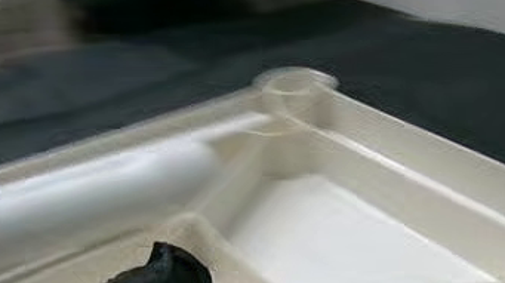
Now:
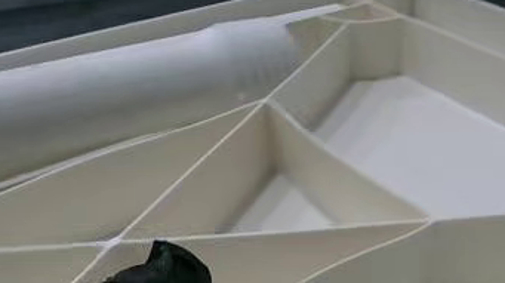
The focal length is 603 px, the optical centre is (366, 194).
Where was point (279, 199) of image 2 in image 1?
out of view
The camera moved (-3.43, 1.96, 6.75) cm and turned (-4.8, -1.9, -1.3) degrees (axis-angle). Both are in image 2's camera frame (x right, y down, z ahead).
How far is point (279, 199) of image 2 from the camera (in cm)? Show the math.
In image 1: out of view, so can't triangulate
Depth ~ 23.9 cm
